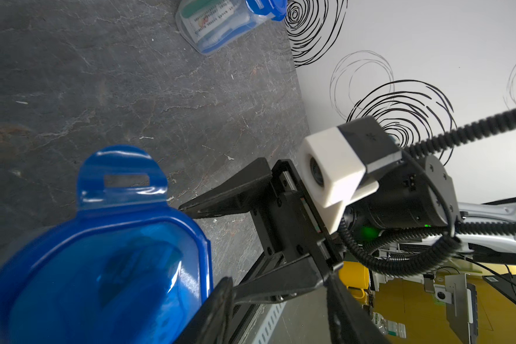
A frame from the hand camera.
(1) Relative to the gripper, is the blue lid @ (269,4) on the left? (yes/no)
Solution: yes
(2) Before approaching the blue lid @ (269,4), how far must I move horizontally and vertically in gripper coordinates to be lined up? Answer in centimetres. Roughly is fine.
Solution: It's 1 cm left and 15 cm up in the gripper's frame.
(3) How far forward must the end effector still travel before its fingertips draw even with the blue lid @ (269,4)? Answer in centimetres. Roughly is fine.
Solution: Around 23 cm to go.
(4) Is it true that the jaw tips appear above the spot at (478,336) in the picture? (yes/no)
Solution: Yes.
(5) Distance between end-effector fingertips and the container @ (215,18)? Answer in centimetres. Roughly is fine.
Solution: Looks like 31 cm.
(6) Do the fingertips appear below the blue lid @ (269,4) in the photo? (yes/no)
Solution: Yes.
